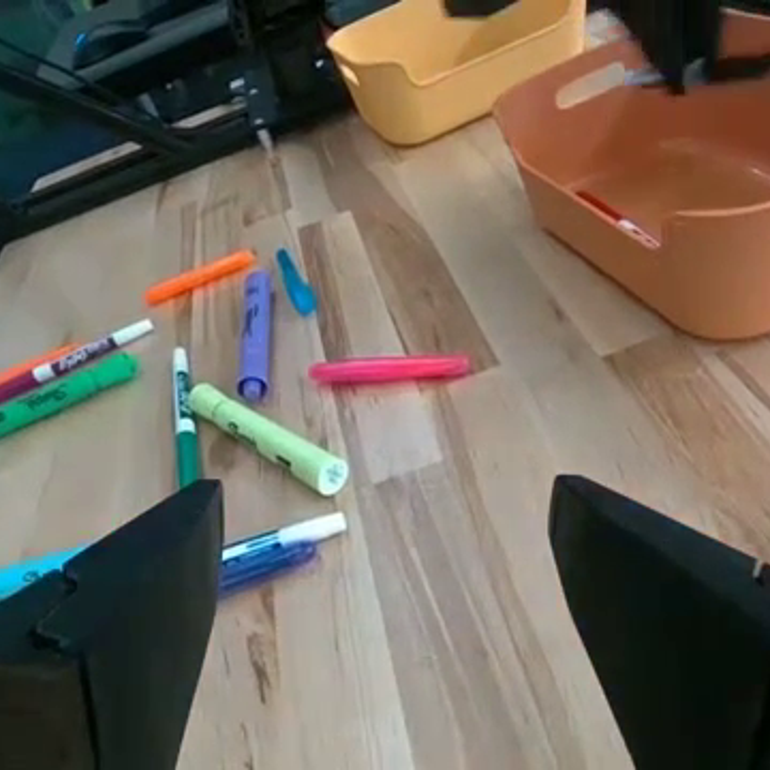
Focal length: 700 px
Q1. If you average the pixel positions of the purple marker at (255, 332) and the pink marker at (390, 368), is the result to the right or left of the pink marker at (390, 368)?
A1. left

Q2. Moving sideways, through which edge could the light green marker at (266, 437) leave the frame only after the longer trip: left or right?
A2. right

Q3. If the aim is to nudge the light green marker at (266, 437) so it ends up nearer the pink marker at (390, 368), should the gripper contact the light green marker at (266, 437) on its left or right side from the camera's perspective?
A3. left

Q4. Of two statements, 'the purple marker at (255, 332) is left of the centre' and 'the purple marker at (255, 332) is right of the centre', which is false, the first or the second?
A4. the second

